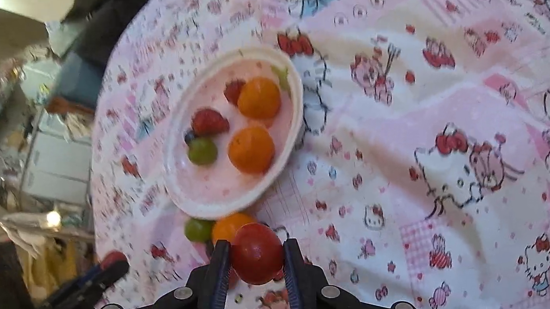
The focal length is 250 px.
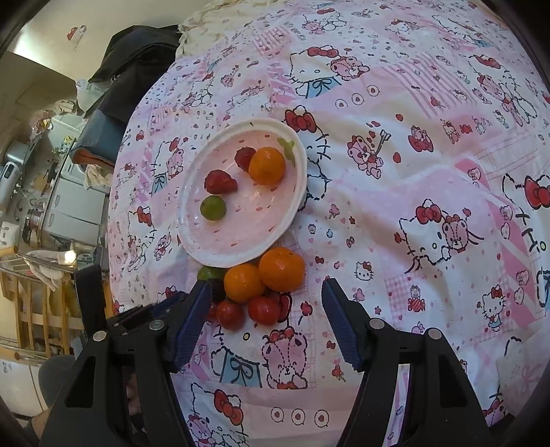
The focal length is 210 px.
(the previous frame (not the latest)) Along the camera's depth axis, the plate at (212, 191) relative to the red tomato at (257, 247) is farther.
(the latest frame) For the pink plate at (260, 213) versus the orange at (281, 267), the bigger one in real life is the pink plate.
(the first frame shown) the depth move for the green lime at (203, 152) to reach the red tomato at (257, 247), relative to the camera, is closer
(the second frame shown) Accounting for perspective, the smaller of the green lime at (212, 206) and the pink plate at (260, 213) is the green lime.
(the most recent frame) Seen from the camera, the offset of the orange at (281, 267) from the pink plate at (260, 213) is 2.0 cm right, 5.2 cm down and 6.6 cm back.
